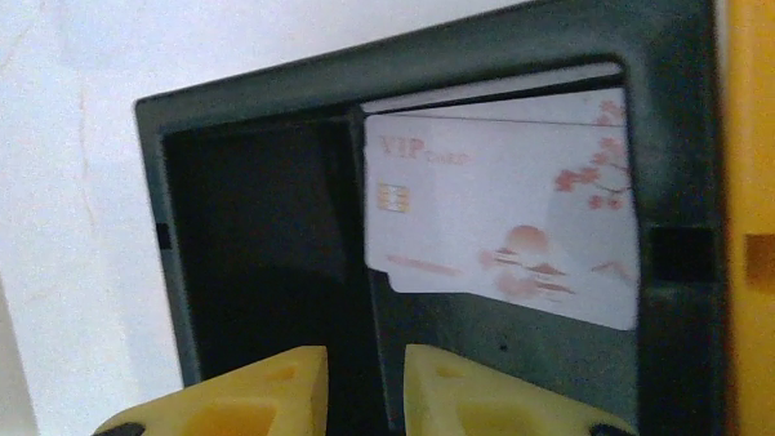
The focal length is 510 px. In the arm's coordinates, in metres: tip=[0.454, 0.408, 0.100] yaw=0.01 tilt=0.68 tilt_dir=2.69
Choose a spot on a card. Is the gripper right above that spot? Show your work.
Card: at (504, 217)
Going straight down, the gripper lands at: (509, 268)
Gap right in the image ≈ -0.003 m
Gap up in the image ≈ 0.016 m
Image right, in the arm's axes = (cos(yaw), sin(yaw)) = (cos(0.01), sin(0.01)) = (1.000, 0.010)
Image up, in the arm's axes = (-sin(yaw), cos(yaw)) = (-0.010, 1.000)
Move = gap right · image right + gap up · image up = -0.003 · (1.000, 0.010) + 0.016 · (-0.010, 1.000) = (-0.003, 0.016) m
Target = tip + move = (0.454, 0.408) + (-0.003, 0.016) = (0.451, 0.424) m
Length of the move = √((-0.003)² + 0.016²) = 0.016 m
Lined up (within 0.02 m)? 0.016 < 0.02, so yes
